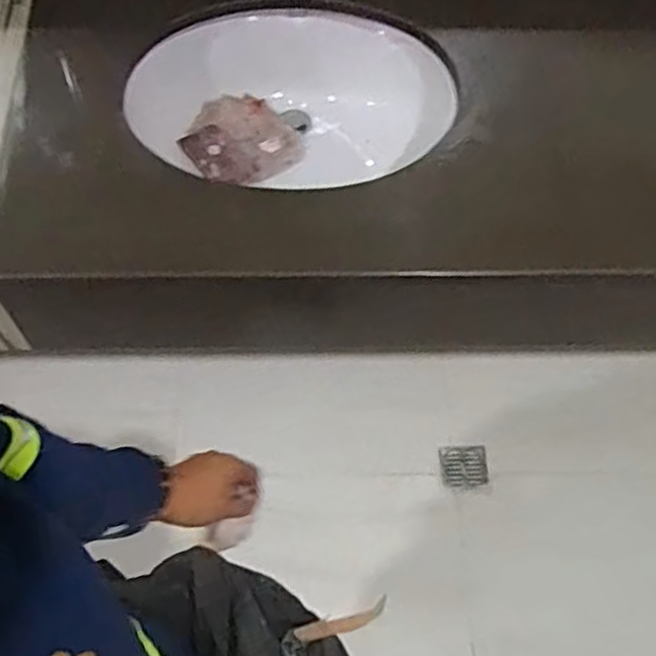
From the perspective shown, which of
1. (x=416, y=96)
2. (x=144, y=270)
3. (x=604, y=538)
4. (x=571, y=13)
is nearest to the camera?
(x=144, y=270)

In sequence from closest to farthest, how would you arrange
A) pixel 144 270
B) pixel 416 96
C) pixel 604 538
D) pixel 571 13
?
pixel 144 270 < pixel 416 96 < pixel 571 13 < pixel 604 538

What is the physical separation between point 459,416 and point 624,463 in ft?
1.168

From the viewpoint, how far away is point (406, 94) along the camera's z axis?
1.098 meters

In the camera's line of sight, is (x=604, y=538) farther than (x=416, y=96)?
Yes

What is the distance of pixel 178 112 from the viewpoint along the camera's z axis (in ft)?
3.807

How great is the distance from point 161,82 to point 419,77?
1.277 feet

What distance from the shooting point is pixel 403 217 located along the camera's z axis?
879mm

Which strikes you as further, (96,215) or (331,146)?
(331,146)

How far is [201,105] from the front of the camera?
1.162 meters

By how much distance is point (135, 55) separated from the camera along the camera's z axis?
103.2cm

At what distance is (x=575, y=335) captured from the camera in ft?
3.334

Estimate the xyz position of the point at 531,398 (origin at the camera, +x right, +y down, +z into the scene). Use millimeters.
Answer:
(456, 160, 1645)

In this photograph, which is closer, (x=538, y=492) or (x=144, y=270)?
(x=144, y=270)

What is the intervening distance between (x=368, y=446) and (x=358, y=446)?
0.073 ft

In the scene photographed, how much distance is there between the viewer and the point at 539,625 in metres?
1.453

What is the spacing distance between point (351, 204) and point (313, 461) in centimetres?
83.8

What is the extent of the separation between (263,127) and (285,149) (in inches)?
2.75

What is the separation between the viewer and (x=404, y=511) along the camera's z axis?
1.543 m

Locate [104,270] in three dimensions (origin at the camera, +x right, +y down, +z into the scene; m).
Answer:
(-0.258, -0.067, 0.827)

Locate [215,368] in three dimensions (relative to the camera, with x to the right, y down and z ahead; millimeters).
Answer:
(-259, 93, 1649)

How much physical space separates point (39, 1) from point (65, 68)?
0.291 metres

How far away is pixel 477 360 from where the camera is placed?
1691 millimetres
